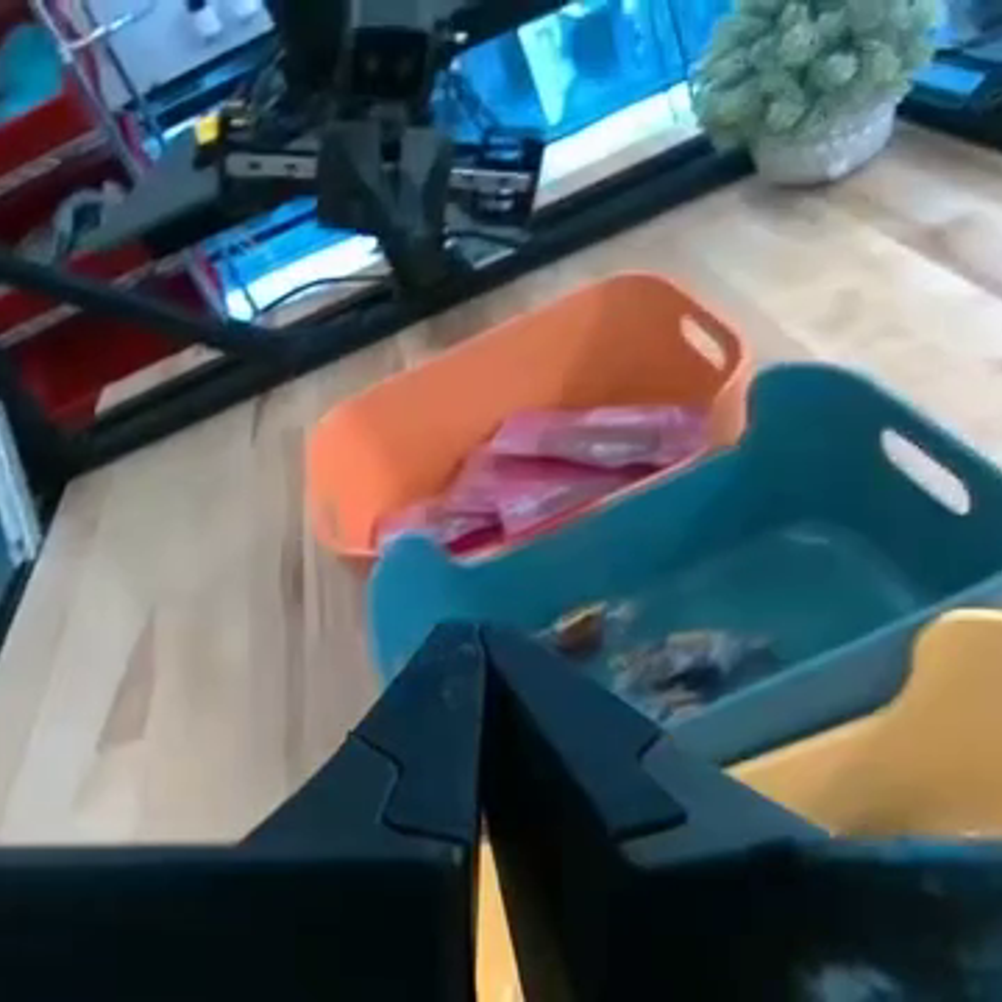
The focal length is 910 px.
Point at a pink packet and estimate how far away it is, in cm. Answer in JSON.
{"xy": [610, 435], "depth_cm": 45.2}
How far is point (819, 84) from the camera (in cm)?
55.8
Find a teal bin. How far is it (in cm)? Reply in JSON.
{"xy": [844, 527], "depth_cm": 36.4}
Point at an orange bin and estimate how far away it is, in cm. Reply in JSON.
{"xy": [622, 346], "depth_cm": 47.9}
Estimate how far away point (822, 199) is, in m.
0.62
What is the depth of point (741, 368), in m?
0.36
